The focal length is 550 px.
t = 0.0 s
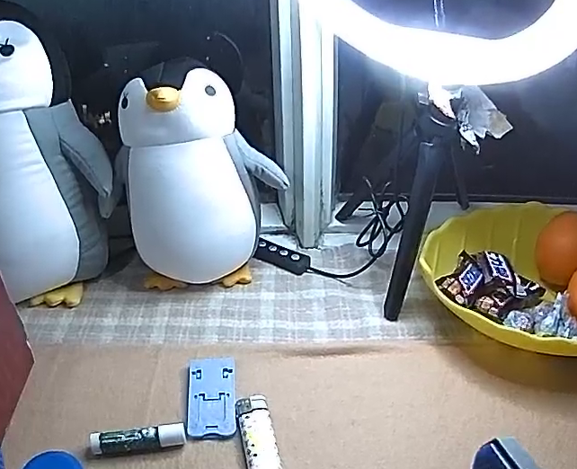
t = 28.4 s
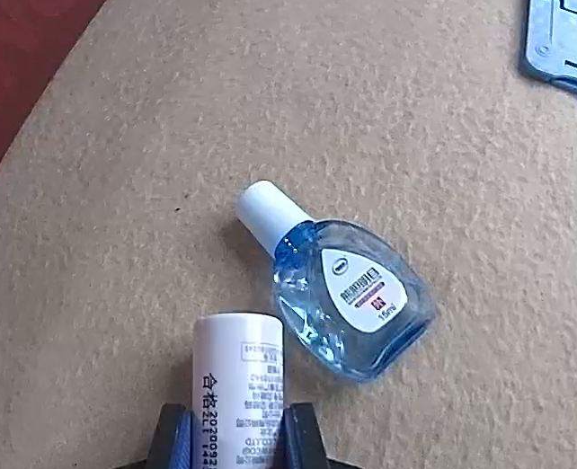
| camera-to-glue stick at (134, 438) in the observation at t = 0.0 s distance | 368 mm |
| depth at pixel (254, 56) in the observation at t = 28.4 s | 173 mm |
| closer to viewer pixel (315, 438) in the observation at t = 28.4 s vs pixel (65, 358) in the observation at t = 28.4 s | pixel (315, 438) in the observation at t = 28.4 s |
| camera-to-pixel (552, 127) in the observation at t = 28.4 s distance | 156 mm |
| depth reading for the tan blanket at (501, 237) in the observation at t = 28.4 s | 143 mm |
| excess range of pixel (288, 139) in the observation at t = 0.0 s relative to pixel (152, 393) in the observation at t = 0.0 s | 130 mm |
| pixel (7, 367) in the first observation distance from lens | 395 mm |
